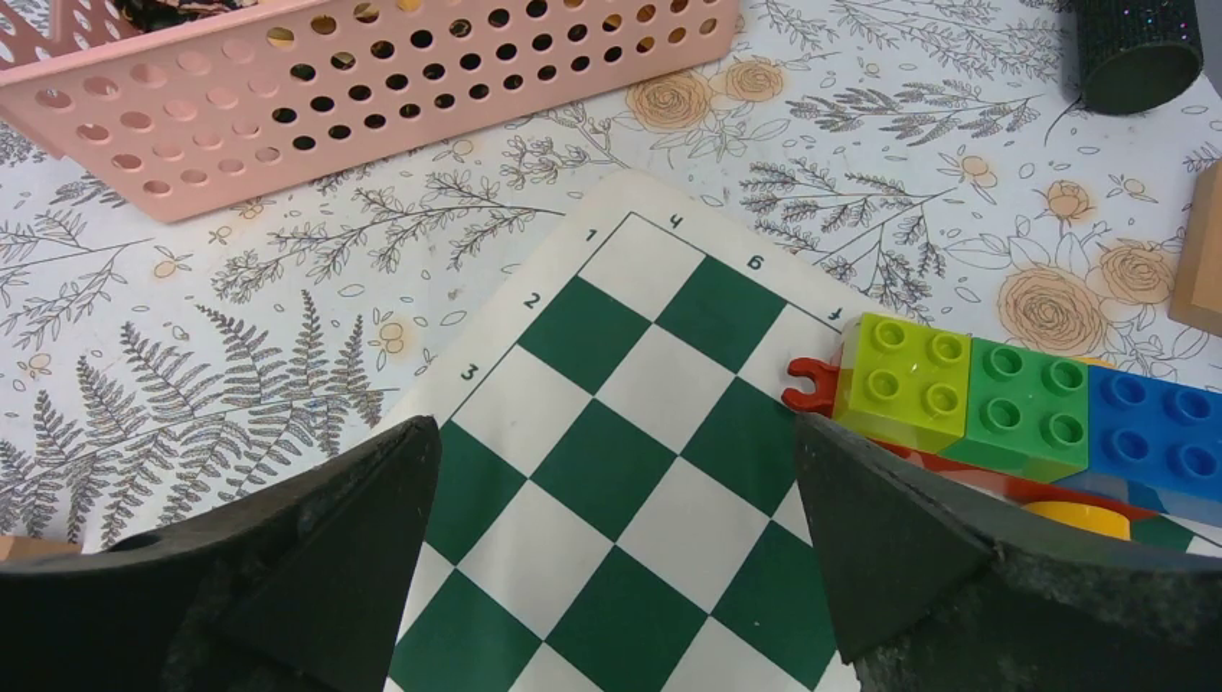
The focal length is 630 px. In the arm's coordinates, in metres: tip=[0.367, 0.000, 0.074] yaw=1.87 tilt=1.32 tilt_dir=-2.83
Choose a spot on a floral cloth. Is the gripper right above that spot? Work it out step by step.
Floral cloth: pixel (218, 338)
Where the gripper would land: (624, 494)
Gap right in the image: about -0.160 m
Gap up in the image: about 0.062 m
Image right, in the arm's axes = (cos(yaw), sin(yaw)) = (cos(1.87), sin(1.87)) = (-0.295, 0.956)
Image up, in the arm's axes = (-sin(yaw), cos(yaw)) = (-0.956, -0.295)
Move = gap right * image right + gap up * image up = -0.160 * (-0.295, 0.956) + 0.062 * (-0.956, -0.295) = (-0.012, -0.171) m
Target = tip + move = (0.367, 0.000) + (-0.012, -0.171) = (0.355, -0.171) m
Length of the move = sqrt((-0.012)^2 + (-0.171)^2) = 0.171 m
Lined up (within 0.02 m)? 0.171 >= 0.02, so no
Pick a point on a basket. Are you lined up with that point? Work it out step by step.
Basket: pixel (226, 107)
Where the gripper would land: (624, 494)
Gap right in the image: about -0.142 m
Gap up in the image: about 0.129 m
Image right, in the arm's axes = (cos(yaw), sin(yaw)) = (cos(1.87), sin(1.87)) = (-0.295, 0.956)
Image up, in the arm's axes = (-sin(yaw), cos(yaw)) = (-0.956, -0.295)
Move = gap right * image right + gap up * image up = -0.142 * (-0.295, 0.956) + 0.129 * (-0.956, -0.295) = (-0.081, -0.174) m
Target = tip + move = (0.367, 0.000) + (-0.081, -0.174) = (0.286, -0.174) m
Length of the move = sqrt((-0.081)^2 + (-0.174)^2) = 0.192 m
Lined up (within 0.02 m)? 0.192 >= 0.02, so no
